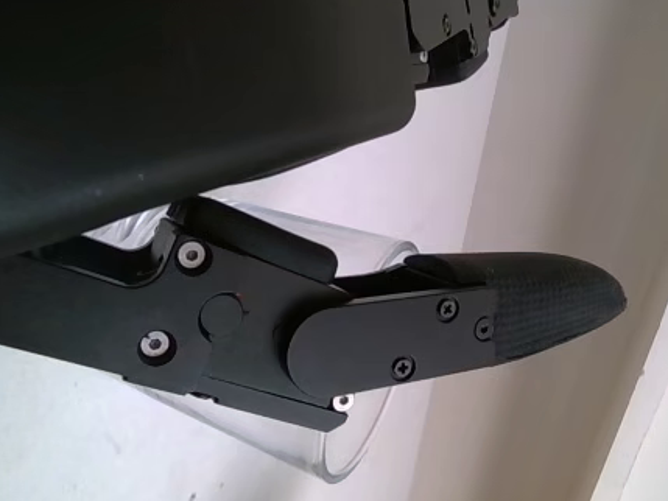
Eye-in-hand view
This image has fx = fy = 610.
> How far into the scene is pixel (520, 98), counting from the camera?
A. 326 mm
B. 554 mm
B. 554 mm
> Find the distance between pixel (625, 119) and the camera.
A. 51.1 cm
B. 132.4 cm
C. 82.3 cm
A. 51.1 cm
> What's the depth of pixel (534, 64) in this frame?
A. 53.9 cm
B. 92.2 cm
A. 53.9 cm
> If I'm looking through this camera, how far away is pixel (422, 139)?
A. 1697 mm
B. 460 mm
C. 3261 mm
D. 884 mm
B. 460 mm
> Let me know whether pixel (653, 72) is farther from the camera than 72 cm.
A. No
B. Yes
A. No
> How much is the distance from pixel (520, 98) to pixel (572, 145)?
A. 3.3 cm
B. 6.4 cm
B. 6.4 cm
